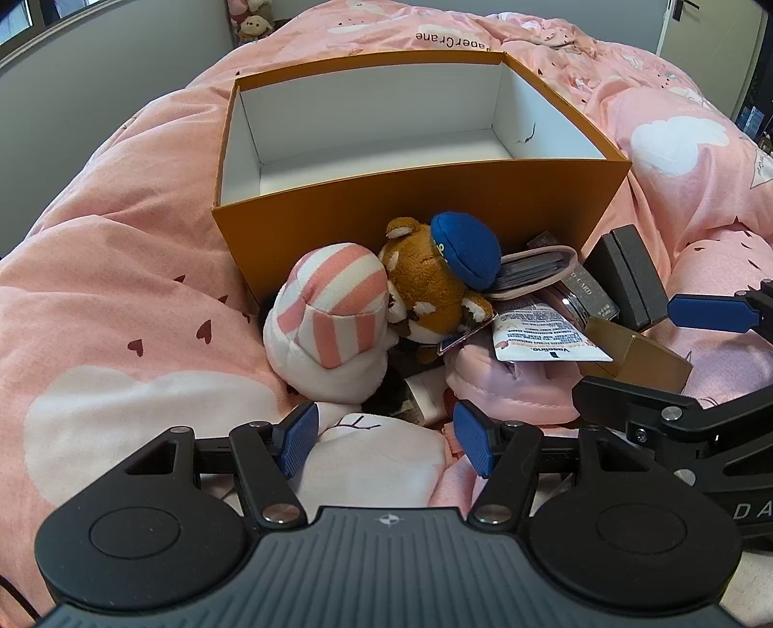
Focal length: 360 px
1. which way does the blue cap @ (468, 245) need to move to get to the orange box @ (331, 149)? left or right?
left
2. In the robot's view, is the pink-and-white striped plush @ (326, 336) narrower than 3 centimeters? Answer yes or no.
No.
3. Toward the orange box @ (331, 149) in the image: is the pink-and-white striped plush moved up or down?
up
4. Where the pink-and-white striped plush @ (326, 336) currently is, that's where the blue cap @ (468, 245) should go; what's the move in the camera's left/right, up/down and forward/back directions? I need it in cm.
7.1 to the left, 4.7 down, 0.8 back
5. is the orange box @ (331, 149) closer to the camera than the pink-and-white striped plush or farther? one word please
farther
